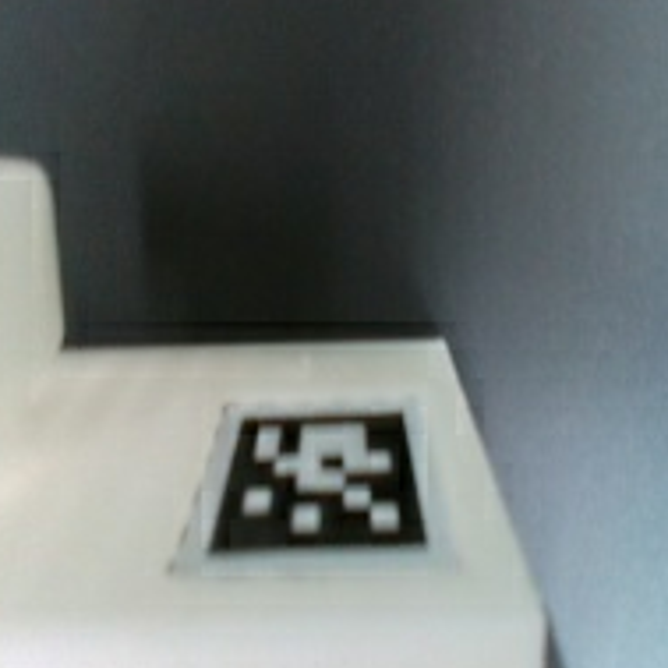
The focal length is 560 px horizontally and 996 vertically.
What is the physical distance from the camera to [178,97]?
0.262 ft

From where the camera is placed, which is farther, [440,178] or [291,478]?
[440,178]

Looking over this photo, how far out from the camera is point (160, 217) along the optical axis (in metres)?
0.083

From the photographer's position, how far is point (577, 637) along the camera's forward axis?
0.091 m

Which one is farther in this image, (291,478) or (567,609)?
(567,609)

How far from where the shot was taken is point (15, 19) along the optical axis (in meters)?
0.079

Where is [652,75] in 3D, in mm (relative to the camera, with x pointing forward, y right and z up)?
(78, 45, 21)

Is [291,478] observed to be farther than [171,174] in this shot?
No

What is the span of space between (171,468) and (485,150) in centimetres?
5.0

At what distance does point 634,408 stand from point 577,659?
0.084 ft

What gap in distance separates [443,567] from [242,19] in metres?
0.052

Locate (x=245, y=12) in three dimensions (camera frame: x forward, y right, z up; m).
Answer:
(0.078, -0.012, 0.025)

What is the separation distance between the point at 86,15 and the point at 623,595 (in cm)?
9.6

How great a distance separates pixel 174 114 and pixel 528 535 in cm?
6.5

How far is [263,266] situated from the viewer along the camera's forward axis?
0.273ft

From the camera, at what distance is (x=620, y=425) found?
8.6cm

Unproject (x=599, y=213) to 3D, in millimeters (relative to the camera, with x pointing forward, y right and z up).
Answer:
(81, 39, 10)

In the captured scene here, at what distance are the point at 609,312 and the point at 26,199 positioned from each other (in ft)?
0.258

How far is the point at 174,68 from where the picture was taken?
0.261ft

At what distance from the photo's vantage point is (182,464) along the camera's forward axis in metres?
0.063

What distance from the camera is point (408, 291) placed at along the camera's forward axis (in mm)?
84
